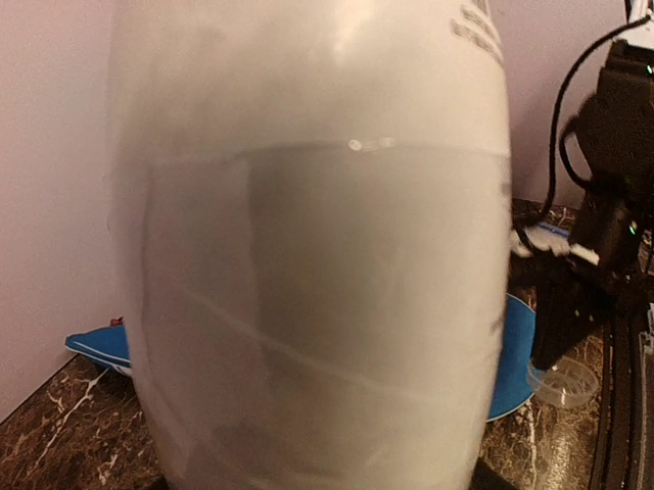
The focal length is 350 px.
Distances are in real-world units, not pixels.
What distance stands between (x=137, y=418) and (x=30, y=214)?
1.139 ft

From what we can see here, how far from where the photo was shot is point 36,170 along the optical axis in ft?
1.349

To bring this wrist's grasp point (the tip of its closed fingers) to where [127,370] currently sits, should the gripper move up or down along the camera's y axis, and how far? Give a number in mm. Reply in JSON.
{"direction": "down", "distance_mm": 109}

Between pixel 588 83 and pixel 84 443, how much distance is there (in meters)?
1.047

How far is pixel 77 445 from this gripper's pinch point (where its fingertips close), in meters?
0.457

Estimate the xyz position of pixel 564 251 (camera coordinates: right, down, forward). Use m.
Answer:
(0.185, 0.004, 0.219)

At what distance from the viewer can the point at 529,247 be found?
8.59 inches

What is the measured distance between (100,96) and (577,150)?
36.67 inches

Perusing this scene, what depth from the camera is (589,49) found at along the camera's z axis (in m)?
0.469

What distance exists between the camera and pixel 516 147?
26.56 inches

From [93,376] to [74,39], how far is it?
1.766 feet

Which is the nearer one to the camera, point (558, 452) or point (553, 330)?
point (553, 330)

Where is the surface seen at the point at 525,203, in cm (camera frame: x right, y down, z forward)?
(44.6, -9.2, 66.1)

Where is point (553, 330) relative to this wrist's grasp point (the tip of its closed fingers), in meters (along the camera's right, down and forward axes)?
(0.185, 0.013, 0.138)

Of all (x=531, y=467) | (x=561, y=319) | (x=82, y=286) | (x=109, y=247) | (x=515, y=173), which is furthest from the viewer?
(x=515, y=173)

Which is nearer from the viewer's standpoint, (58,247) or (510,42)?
(58,247)

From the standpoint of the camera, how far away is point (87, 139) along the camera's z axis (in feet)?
1.554

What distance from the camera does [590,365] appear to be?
1.058ft

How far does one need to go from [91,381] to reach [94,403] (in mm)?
48

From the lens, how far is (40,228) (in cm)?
43.4

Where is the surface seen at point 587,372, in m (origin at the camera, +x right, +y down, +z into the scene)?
(0.324, 0.151, 0.317)

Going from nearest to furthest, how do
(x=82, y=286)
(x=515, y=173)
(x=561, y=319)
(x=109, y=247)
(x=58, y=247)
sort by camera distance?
1. (x=561, y=319)
2. (x=58, y=247)
3. (x=82, y=286)
4. (x=109, y=247)
5. (x=515, y=173)

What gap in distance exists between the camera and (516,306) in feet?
1.344

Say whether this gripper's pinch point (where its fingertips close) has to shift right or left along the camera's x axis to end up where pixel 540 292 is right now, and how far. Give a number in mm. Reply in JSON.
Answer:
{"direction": "right", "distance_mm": 174}

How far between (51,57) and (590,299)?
2.394ft

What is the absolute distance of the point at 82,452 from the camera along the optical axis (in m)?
0.328
